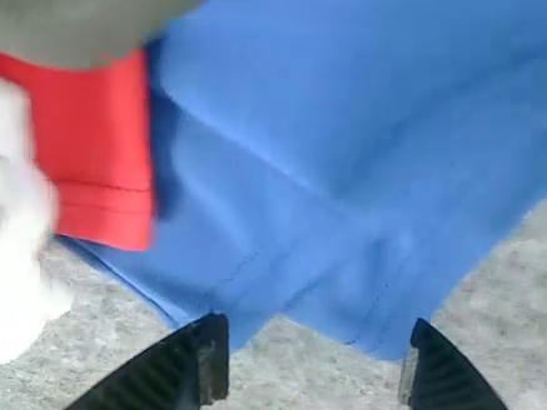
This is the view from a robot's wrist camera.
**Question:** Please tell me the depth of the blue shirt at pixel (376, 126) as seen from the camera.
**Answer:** The depth is 14.1 centimetres.

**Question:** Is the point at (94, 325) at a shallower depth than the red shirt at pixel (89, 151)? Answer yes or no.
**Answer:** no

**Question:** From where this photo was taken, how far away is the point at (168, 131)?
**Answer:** It's roughly 14.7 centimetres from the lens.

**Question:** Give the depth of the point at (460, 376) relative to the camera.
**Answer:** Around 10.4 centimetres.

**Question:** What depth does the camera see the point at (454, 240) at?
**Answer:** It's roughly 15.8 centimetres from the lens.

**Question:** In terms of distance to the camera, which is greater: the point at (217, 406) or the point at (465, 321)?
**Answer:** Looks like the point at (217, 406).

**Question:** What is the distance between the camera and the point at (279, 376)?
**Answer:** I'd estimate 20.6 centimetres.

